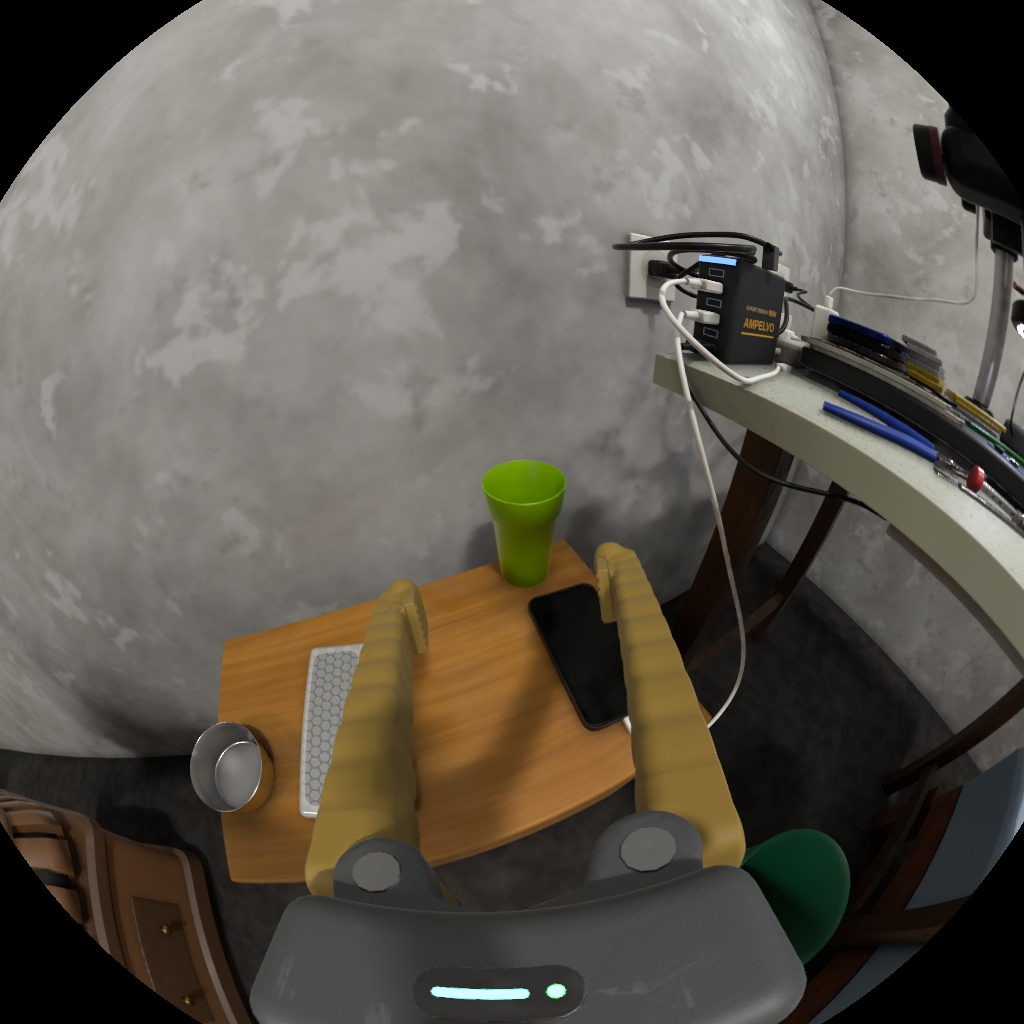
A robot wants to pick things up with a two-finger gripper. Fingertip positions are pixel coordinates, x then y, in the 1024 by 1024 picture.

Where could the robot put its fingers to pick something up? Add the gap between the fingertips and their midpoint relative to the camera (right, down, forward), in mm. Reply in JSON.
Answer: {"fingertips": [[255, 825], [279, 749]], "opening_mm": 78, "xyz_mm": [-204, 229, 187]}

